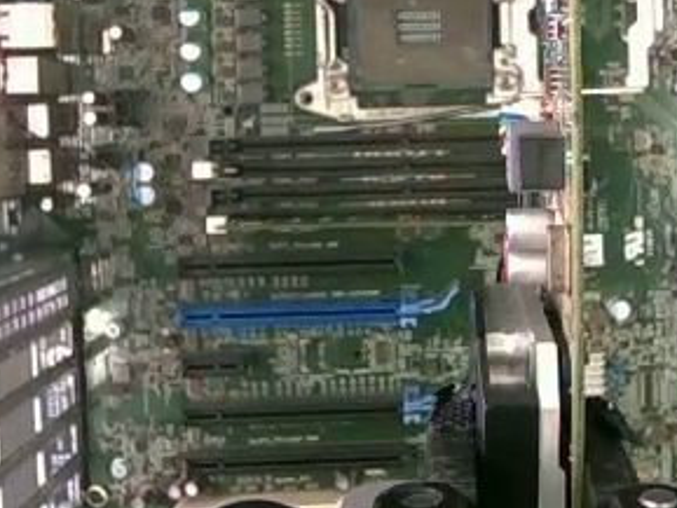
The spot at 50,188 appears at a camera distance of 390 mm.
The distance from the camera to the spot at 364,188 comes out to 382 mm.
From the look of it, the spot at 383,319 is 387 mm from the camera.
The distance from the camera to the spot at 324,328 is 394 mm.
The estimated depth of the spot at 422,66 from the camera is 371 mm.
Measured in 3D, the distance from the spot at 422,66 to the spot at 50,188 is 157 mm.
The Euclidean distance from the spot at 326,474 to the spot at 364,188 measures 121 mm.
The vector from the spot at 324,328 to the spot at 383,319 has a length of 25 mm.
